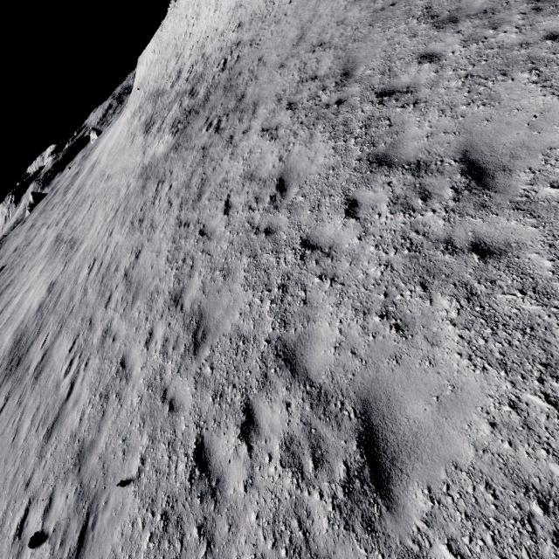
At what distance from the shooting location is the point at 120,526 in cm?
477

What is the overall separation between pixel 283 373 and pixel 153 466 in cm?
305

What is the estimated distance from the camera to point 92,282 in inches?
488

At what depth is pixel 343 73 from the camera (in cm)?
800

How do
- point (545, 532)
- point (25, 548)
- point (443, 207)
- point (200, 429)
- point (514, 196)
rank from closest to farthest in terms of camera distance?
point (545, 532), point (514, 196), point (443, 207), point (200, 429), point (25, 548)

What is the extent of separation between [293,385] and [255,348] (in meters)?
1.07

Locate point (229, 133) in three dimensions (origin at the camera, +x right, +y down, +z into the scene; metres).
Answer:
(-2.00, -5.82, 11.12)

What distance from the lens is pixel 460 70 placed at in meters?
5.36

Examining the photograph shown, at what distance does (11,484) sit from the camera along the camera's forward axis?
7777mm

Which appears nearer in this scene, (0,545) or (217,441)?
(217,441)

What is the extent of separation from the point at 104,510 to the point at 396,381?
5850 millimetres

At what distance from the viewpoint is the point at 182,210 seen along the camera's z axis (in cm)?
1004

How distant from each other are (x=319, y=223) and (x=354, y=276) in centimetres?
157

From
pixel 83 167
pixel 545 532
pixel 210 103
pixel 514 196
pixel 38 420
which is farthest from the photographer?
pixel 83 167

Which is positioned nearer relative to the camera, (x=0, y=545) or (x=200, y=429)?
(x=200, y=429)

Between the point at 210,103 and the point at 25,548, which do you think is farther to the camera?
the point at 210,103

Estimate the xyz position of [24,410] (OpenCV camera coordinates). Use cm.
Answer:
(-907, 464, 992)

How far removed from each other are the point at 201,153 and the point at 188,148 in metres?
2.03

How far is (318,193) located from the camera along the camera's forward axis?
6.04m

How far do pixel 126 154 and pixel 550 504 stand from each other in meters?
30.2

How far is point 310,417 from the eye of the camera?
3801mm

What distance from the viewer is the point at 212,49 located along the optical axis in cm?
2195

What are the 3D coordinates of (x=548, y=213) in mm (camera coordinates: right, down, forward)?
(3217, -790, 3348)
